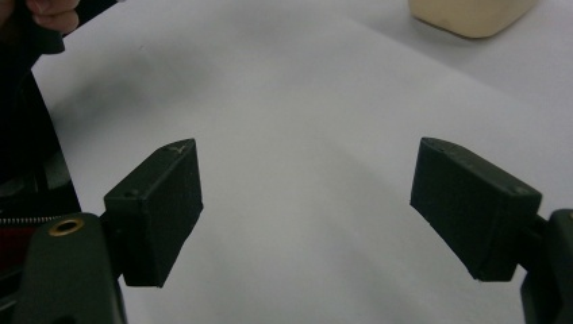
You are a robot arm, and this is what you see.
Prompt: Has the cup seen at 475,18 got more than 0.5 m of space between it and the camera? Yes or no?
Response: no

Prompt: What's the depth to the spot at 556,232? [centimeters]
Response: 6.3 cm

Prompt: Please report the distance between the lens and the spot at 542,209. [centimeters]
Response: 15.6 cm

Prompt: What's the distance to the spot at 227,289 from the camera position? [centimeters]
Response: 17.9 cm

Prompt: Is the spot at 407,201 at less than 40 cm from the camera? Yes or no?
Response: yes

